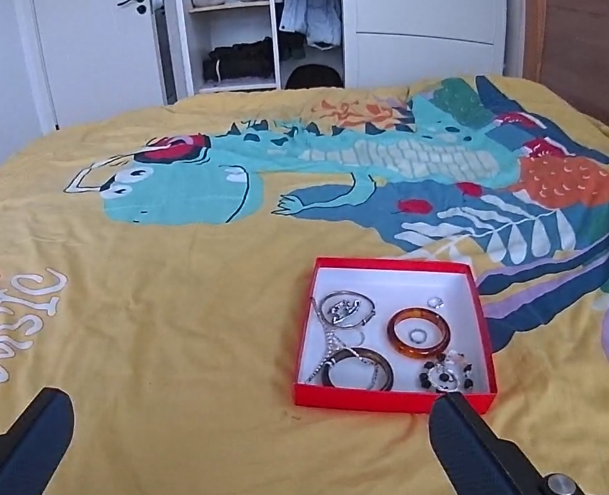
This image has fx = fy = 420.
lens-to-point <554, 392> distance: 380 mm
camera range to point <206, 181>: 829 mm
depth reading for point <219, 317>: 509 mm
